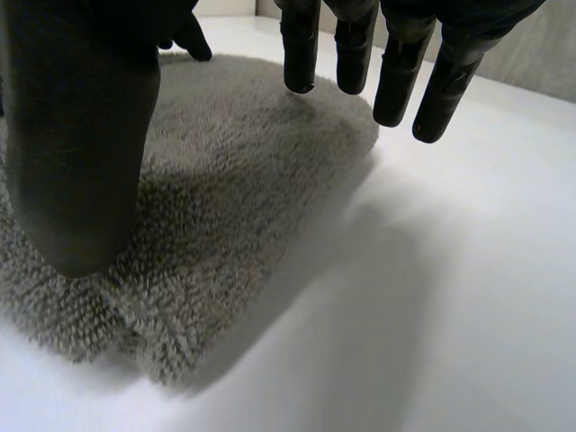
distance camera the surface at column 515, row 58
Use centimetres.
About 53.8 cm
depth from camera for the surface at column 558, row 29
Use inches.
About 19.5 in
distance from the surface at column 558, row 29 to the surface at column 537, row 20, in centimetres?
About 3.1 cm
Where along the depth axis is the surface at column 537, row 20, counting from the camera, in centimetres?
About 50.8 cm
